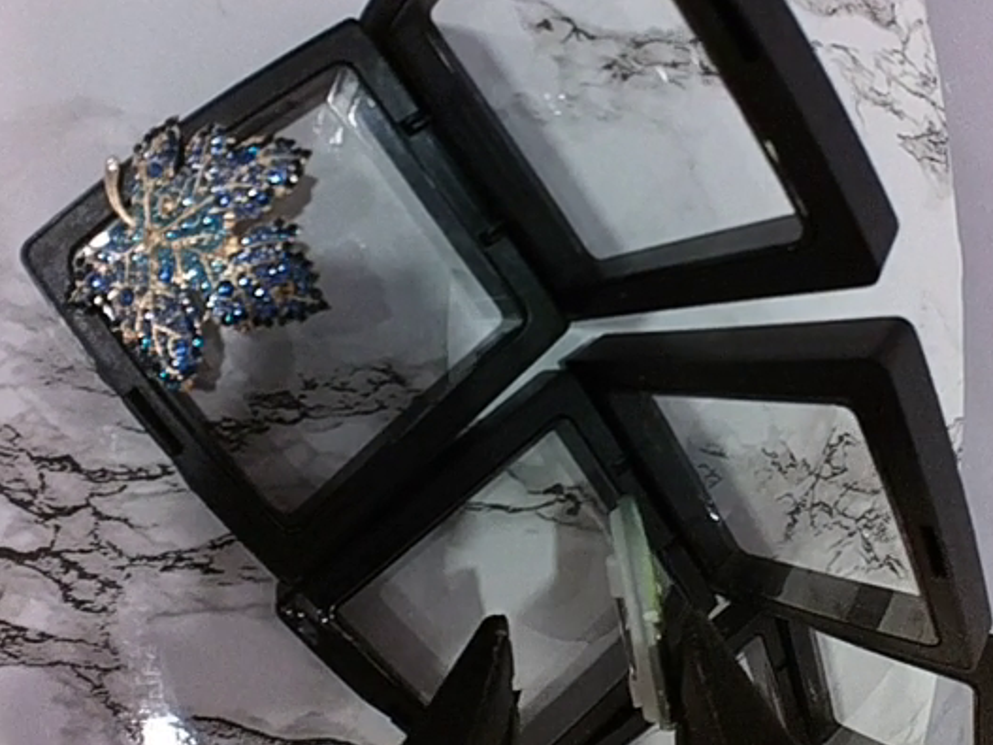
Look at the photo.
The TCP, moving up or down in the tool frame to center on the brooch, needs to go 6.0 centimetres up.
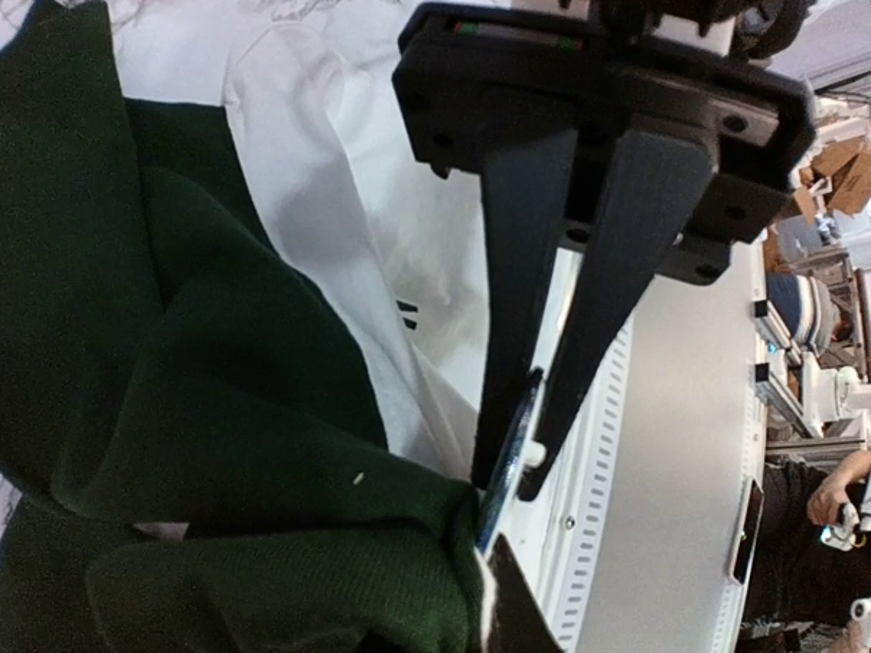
The TCP, moving up or down in the tool frame to center on the garment @ <211, 329>, needs to go 2.0 centimetres up.
